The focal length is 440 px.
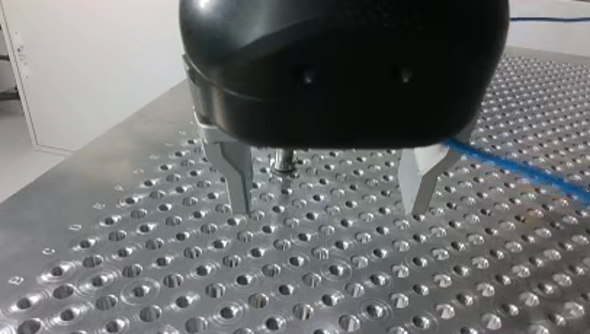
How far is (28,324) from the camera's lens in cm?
17.1

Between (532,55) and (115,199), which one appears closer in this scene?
(115,199)

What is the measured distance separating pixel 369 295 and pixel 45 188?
19.0cm

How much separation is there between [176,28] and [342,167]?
1.092 meters

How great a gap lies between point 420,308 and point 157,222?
0.455ft

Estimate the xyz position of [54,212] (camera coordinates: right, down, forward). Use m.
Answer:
(-0.127, 0.024, 0.234)

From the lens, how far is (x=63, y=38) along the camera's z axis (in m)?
1.372

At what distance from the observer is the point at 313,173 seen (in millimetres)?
295

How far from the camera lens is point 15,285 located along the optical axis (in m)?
0.188

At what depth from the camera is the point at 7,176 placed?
1456mm

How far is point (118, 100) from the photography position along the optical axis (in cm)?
142.9

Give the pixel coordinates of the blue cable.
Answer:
[519, 172]

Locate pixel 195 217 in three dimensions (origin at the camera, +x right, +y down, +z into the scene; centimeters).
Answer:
(-5.5, 2.8, 24.5)

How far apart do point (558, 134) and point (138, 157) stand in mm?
345

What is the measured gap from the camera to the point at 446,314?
0.644 feet

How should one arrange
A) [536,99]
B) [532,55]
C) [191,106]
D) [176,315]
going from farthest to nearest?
[532,55] → [536,99] → [191,106] → [176,315]

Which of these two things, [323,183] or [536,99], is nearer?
[323,183]

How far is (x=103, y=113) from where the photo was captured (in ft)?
4.814
